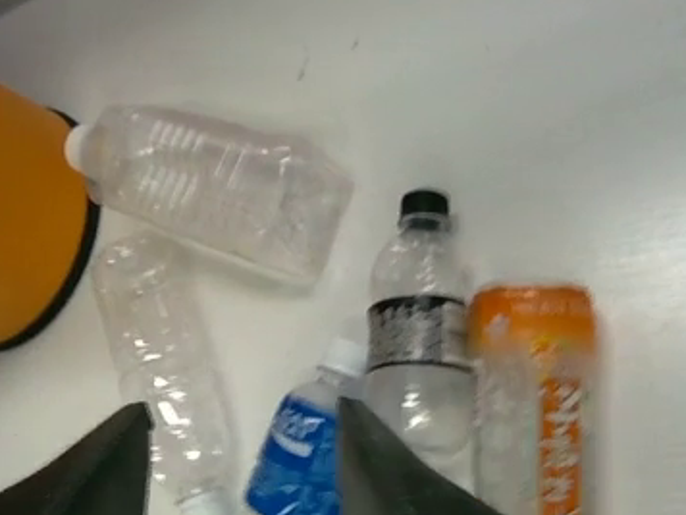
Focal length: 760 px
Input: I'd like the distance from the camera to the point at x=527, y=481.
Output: about 0.369 meters
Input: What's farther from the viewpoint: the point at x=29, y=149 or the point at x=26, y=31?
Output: the point at x=26, y=31
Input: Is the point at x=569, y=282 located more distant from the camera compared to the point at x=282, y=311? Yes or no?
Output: no
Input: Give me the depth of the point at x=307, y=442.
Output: about 0.425 meters
